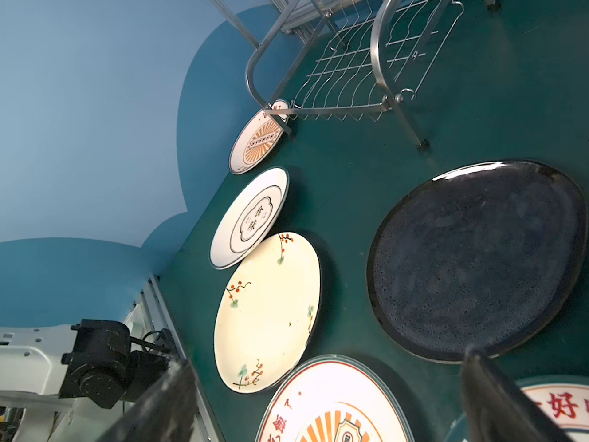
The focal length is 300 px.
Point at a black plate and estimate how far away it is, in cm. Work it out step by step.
Pixel: (476, 254)
Edges: (461, 168), (498, 353)
Size in pixels = sqrt((498 - 461)**2 + (353 - 168)**2) = 189 px
Physical size ~ 16.7 cm
Depth = focal length * physical size / size in pixels = 300 * 16.7 / 189 = 26.5 cm
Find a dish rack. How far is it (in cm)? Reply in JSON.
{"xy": [382, 23], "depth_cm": 30.0}
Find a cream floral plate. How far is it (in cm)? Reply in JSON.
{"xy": [269, 300], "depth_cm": 41.6}
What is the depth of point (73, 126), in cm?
59.5
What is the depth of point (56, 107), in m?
0.574
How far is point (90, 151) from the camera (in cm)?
61.9
